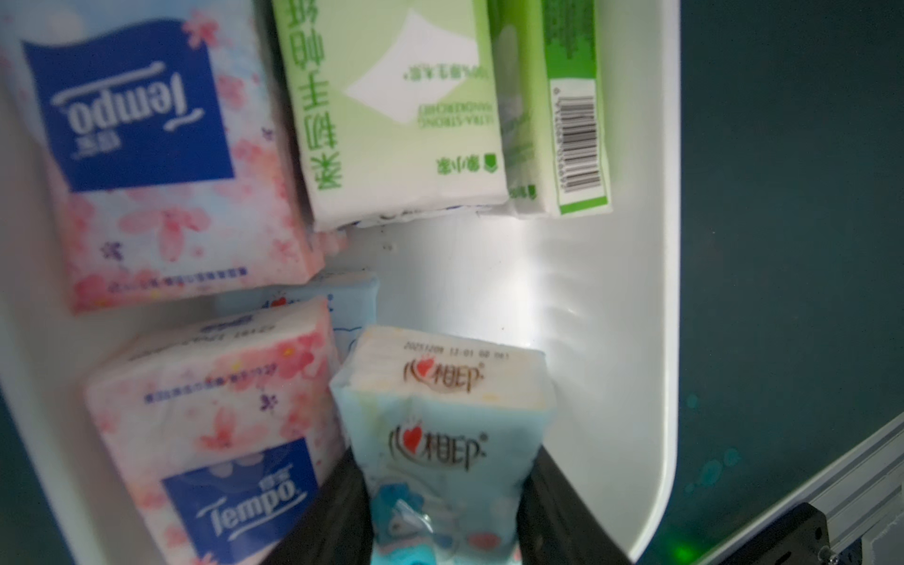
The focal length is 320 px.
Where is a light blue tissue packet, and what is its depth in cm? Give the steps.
Location: (439, 431)
Edges: (350, 445), (541, 445)
Size in the image = 541 - 350 = 191 px
True size ~ 4.1 cm
Distance from the camera = focal length * true size / size in the image = 320 * 4.1 / 191 = 6.9 cm
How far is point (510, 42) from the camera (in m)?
0.087
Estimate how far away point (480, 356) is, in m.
0.074
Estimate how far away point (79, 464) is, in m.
0.069
